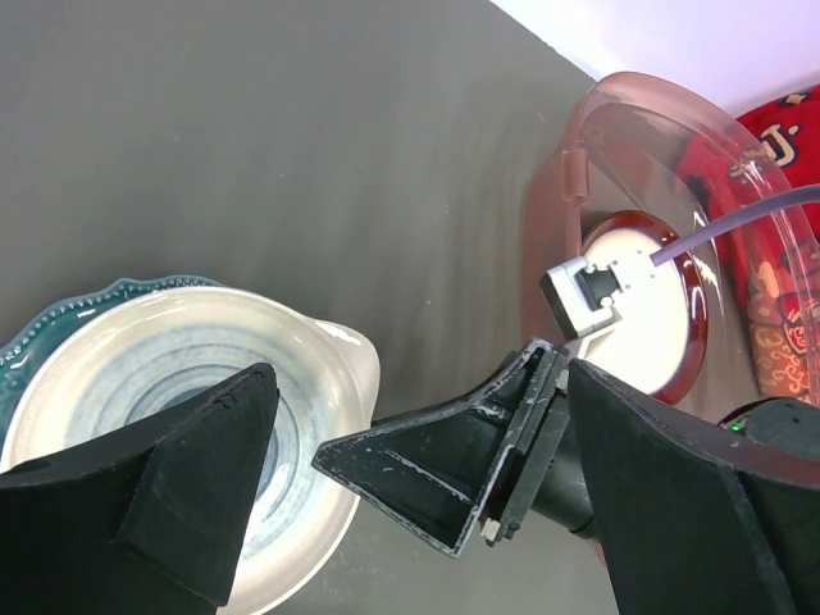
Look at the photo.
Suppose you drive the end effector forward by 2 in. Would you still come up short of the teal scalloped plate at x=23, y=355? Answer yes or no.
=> yes
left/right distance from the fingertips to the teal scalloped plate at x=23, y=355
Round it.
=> left: 21 cm
